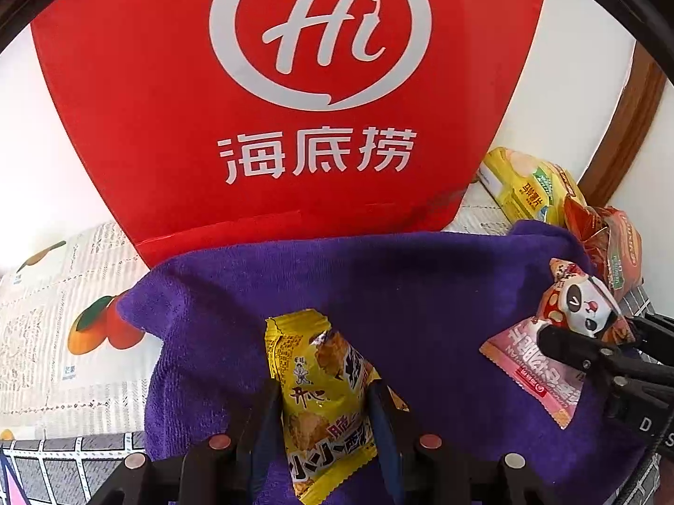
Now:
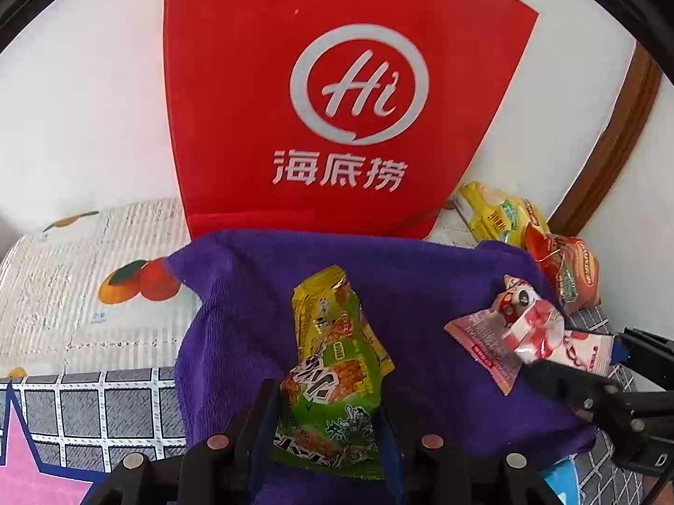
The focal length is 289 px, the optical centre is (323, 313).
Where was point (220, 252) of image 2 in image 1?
[175, 289]
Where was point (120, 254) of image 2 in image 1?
[86, 291]
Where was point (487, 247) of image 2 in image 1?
[524, 230]
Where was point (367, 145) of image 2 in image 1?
[351, 109]
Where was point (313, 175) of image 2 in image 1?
[282, 164]
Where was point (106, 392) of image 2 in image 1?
[83, 462]
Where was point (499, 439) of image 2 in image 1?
[545, 480]
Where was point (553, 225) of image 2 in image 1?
[582, 192]
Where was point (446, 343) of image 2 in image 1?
[484, 370]
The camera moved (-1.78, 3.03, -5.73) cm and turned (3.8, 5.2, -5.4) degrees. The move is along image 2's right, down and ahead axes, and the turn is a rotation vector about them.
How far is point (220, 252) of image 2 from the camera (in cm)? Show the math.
In image 1: (175, 289)
Lens distortion: too large to triangulate
Depth by eye: about 18.5 cm
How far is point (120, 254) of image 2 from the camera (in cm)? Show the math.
In image 1: (86, 291)
Lens distortion: too large to triangulate
Depth by eye: about 22.1 cm
